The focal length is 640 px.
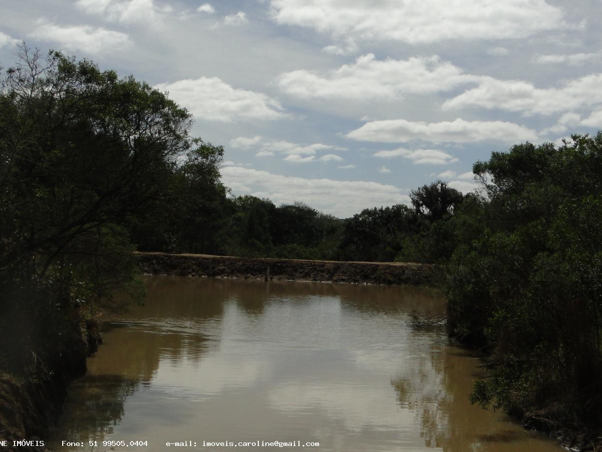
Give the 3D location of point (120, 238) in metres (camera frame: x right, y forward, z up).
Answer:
(-4.35, 15.52, -0.31)

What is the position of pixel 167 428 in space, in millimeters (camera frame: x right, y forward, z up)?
(-1962, 9459, -2964)

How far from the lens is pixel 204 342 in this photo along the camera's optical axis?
17.0m

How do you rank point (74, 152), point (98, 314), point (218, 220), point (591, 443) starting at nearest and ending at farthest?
point (591, 443), point (74, 152), point (98, 314), point (218, 220)

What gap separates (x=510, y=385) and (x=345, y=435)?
3.11 metres

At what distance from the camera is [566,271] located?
959 centimetres

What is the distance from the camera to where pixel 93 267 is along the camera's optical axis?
14.8 metres

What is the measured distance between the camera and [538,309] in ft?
33.4

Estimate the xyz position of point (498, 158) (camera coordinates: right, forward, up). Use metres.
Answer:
(7.52, 24.40, 2.56)

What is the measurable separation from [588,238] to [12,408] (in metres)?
8.47

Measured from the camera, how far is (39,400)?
347 inches

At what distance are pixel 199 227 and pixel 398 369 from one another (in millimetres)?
35765

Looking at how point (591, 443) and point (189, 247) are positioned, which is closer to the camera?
point (591, 443)

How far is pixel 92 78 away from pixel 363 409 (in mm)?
7534

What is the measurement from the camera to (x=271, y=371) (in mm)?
13692

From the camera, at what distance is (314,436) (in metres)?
9.44

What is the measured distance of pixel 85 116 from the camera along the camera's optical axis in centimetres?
1150

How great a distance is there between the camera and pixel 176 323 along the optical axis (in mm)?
20466

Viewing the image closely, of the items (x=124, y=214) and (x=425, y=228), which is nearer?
(x=124, y=214)

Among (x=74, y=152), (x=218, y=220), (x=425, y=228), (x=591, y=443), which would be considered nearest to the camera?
(x=591, y=443)

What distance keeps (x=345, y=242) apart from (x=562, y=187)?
38109 mm

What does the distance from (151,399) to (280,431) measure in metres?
2.77

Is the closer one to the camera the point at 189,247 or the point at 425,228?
the point at 425,228
